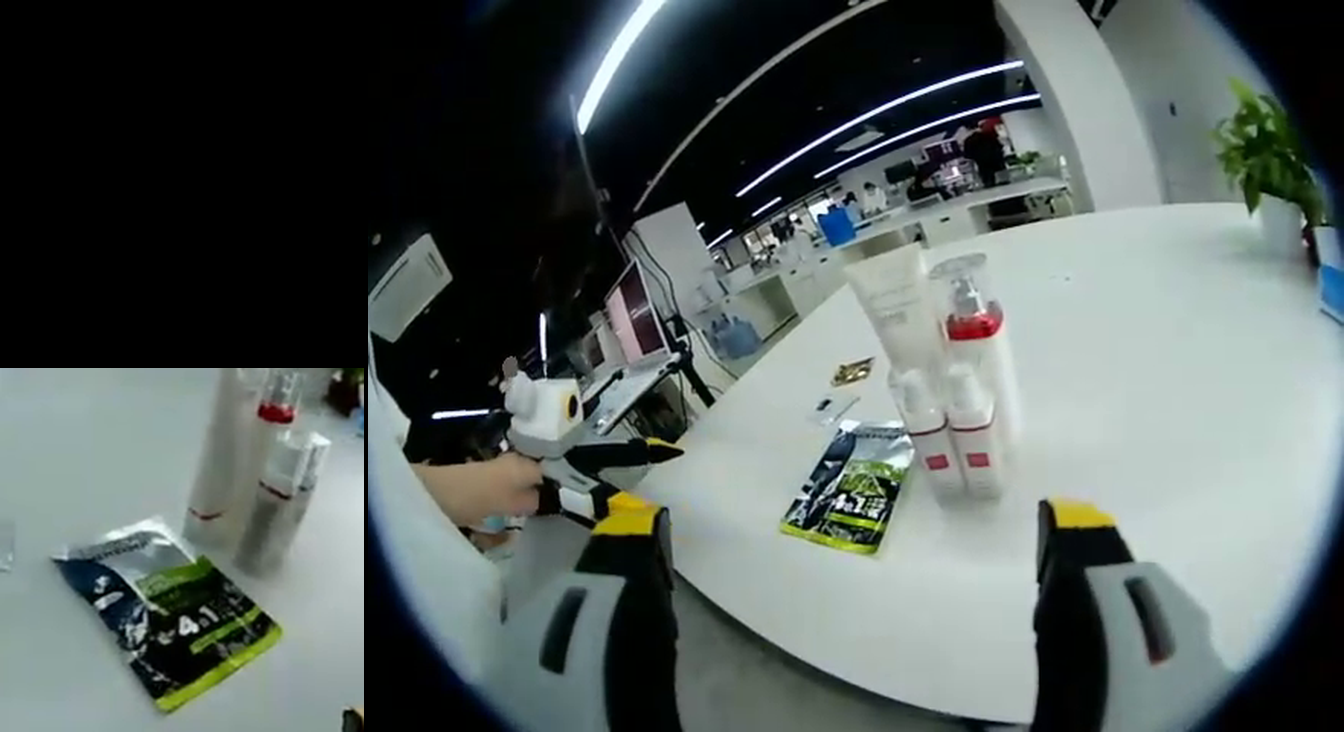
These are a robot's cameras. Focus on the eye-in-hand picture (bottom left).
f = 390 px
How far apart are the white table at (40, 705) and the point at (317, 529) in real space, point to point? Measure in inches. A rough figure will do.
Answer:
Around 14 in.
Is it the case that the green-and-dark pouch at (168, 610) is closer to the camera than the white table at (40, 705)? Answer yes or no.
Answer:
No.
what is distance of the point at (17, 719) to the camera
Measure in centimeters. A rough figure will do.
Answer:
Approximately 18 cm.
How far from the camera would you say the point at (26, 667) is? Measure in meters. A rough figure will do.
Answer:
It's about 0.21 m away.
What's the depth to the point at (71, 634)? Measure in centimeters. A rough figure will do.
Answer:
Close to 24 cm.
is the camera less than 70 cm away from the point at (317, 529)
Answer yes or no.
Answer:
Yes.
